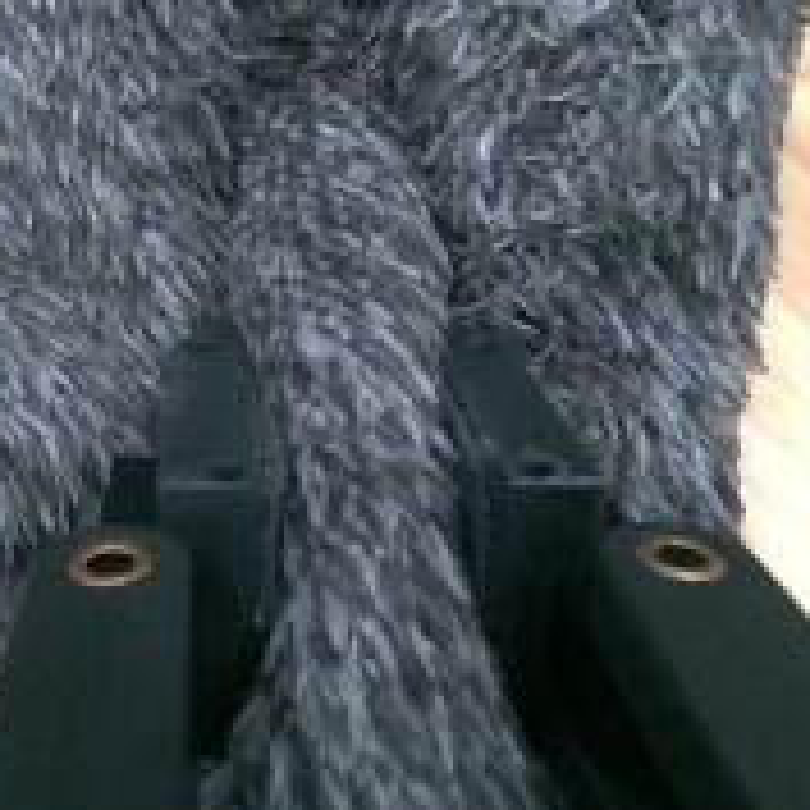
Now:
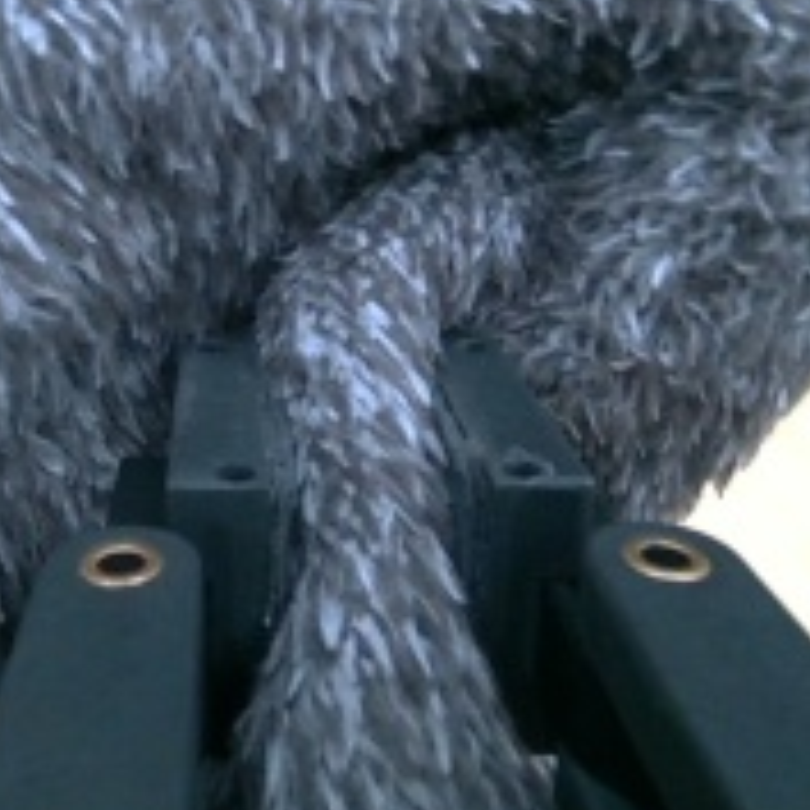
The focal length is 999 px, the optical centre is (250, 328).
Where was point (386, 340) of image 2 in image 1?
moved
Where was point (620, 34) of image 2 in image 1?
moved
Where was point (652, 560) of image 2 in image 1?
on the gripper
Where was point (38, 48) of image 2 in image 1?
moved
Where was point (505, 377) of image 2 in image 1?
on the gripper
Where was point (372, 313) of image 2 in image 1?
moved
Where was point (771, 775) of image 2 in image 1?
on the gripper
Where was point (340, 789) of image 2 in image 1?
moved
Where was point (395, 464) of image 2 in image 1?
moved
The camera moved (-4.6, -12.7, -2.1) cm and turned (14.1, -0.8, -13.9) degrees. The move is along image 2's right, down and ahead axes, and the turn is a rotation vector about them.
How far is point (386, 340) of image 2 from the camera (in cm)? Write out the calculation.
In image 1: it moved, so can't triangulate
Estimated depth ≈ 8.6 cm
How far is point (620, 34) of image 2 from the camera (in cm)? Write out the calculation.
In image 1: it moved, so can't triangulate
Estimated depth ≈ 9.3 cm
